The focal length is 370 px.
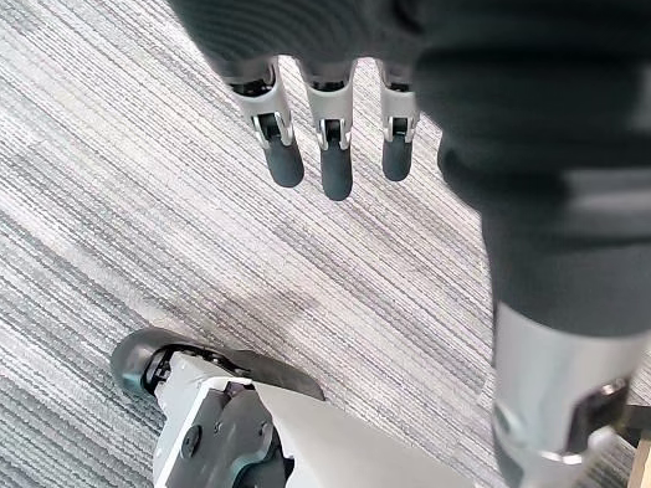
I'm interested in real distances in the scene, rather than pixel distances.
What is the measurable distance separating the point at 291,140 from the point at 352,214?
337mm

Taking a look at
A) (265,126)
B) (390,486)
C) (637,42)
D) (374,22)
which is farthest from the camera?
(265,126)

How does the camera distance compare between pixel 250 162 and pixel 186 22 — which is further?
pixel 250 162

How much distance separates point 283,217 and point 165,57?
24.5 centimetres

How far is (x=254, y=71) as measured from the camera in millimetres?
99

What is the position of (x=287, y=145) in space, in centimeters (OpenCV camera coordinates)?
(-1.4, -3.8, 14.5)

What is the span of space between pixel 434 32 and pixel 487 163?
1.8 cm

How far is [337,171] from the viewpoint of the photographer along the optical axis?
15.9 cm

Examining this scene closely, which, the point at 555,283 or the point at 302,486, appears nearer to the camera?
the point at 555,283

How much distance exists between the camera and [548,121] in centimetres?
4.0

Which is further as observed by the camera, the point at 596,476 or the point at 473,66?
the point at 596,476

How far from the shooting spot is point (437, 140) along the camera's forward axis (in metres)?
0.527

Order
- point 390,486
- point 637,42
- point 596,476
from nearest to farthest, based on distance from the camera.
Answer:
point 637,42 < point 390,486 < point 596,476

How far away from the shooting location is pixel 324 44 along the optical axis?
71 mm

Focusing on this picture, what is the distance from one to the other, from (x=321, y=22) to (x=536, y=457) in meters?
0.082

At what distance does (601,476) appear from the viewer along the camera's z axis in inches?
17.17

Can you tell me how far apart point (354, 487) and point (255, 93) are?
0.107 meters

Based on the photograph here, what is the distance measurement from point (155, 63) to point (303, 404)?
1.609ft

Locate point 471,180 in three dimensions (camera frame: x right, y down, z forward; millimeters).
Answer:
(20, -9, 48)

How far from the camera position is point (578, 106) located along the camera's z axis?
0.124 feet

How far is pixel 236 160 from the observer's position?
473 mm

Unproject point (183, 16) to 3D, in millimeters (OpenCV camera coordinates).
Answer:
(-26, -43, 73)

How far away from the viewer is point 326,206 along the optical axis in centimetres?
47.6
